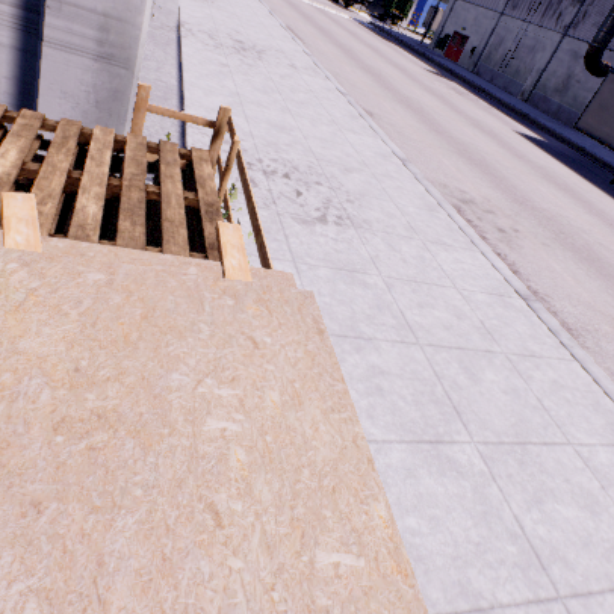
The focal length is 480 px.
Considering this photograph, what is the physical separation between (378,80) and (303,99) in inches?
395

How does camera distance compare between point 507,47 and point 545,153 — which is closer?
point 545,153

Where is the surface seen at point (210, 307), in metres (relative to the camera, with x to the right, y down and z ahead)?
(-0.43, -0.01, 2.21)

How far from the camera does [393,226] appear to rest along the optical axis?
7878 mm

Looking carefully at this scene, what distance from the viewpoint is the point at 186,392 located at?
1819mm

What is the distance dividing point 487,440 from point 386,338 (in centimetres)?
140

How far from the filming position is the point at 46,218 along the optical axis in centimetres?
309

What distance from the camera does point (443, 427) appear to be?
4670mm

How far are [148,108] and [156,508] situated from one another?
5.49 metres

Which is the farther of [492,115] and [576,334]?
[492,115]

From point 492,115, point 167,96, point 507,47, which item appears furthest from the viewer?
point 507,47

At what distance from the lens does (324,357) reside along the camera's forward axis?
2223mm

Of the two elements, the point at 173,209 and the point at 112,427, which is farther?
the point at 173,209

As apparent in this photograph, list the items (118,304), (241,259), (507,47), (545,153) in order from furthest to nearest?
1. (507,47)
2. (545,153)
3. (241,259)
4. (118,304)

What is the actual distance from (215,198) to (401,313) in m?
2.85

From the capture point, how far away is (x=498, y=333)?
635 centimetres

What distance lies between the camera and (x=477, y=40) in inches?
1553

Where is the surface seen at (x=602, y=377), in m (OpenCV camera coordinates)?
(3.80, 0.86, 6.36)

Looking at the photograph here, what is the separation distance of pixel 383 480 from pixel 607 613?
1.79 meters

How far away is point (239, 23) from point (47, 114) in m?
16.5

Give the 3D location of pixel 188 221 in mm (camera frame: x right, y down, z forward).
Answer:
(-1016, -748, 4088)

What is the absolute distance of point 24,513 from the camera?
1.35m

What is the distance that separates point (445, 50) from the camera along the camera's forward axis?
43.7 m
